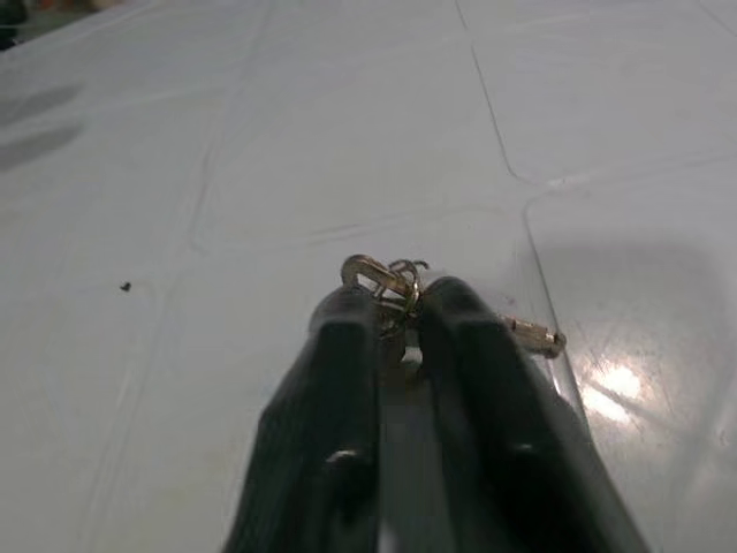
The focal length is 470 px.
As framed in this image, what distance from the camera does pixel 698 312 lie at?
4.25 inches

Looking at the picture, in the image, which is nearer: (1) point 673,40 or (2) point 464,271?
(2) point 464,271

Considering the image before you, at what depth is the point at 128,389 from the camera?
12.2 centimetres

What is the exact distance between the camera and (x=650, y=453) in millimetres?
90

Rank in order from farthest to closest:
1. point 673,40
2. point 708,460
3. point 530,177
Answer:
point 673,40, point 530,177, point 708,460

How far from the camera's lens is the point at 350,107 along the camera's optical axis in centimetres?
18.8

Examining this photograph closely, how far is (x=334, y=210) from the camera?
151mm

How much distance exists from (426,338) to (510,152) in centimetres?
9.2

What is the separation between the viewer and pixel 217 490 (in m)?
0.101

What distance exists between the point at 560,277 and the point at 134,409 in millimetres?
114

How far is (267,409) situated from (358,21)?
0.747 ft

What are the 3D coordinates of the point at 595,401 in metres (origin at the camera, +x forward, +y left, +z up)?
(0.099, -0.048, -0.027)

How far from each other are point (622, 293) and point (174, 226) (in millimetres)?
139

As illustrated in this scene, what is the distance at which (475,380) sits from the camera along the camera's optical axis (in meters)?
0.068

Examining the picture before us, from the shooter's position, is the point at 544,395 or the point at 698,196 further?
the point at 698,196

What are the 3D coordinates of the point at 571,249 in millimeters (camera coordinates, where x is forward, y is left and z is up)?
(126, -55, 6)

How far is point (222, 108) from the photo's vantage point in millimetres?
205

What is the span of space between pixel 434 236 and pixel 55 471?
113 millimetres

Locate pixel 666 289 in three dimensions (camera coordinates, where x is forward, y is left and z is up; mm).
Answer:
(114, -73, -4)

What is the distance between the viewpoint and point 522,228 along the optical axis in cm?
13.4

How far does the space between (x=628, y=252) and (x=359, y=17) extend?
190mm

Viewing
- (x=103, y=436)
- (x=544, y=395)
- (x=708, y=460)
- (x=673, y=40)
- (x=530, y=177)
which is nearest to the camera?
(x=544, y=395)

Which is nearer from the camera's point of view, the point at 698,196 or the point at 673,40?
the point at 698,196
